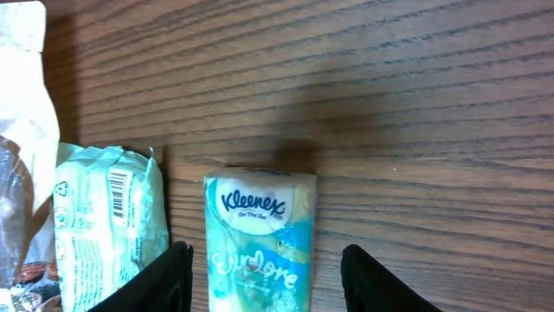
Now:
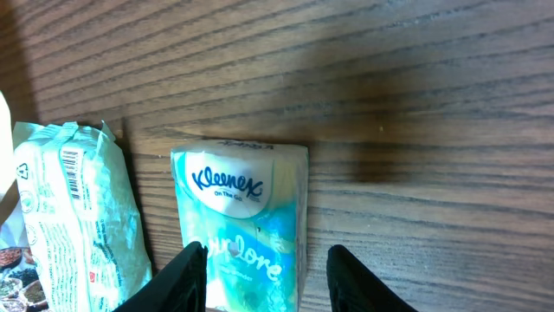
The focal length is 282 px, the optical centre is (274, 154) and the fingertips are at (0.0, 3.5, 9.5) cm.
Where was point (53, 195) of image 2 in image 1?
[92, 212]
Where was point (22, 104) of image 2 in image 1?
[66, 126]
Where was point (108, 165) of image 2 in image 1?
[153, 188]
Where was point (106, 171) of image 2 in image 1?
[150, 192]
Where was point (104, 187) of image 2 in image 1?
[147, 207]
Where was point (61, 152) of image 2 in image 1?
[108, 174]
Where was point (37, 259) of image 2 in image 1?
[63, 274]
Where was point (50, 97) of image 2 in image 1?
[95, 122]
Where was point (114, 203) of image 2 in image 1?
[153, 222]
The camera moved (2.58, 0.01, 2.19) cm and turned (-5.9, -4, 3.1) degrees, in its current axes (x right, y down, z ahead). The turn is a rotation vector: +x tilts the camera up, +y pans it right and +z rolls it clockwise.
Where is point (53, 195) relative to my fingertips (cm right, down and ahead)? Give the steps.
In image 1: (92, 212)
Lens distortion: small
With the camera's turn undone = (92, 212) rotated by (5.9, 4, -3.1) degrees = (124, 189)
Disparity in x = 124 - 53 = 71 px
Pixels from centre = 124 - 274 = -150 px
Depth = (focal length * move right - pixels from centre * move ahead) / disparity = (282 * 2.58 - (-150) * 2.19) / 71 = (727.56 - (-328.5)) / 71 = 1056.06 / 71 = 14.9 cm
Right of the camera: about -11.9 cm
Down from the camera: about 2.2 cm
Offset = (right, down, depth) - fingertips = (-11.9, 2.2, 14.9) - (0.0, 3.5, 9.5) = (-11.9, -1.3, 5.4) cm
Between the fingers? no
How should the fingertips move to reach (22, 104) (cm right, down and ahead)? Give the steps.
In image 1: (66, 126)
Lens distortion: small
With the camera's turn undone = (66, 126) rotated by (5.9, 4, -3.1) degrees = (91, 109)
Disparity in x = 91 - 22 = 69 px
Pixels from centre = 91 - 274 = -183 px
Depth = (focal length * move right - pixels from centre * move ahead) / disparity = (282 * 2.58 - (-183) * 2.19) / 69 = (727.56 - (-400.77)) / 69 = 1128.33 / 69 = 16.4 cm
Right of the camera: about -14.9 cm
Down from the camera: about -3.0 cm
Offset = (right, down, depth) - fingertips = (-14.9, -3.0, 16.4) - (0.0, 3.5, 9.5) = (-14.9, -6.5, 6.9) cm
Between the fingers? no
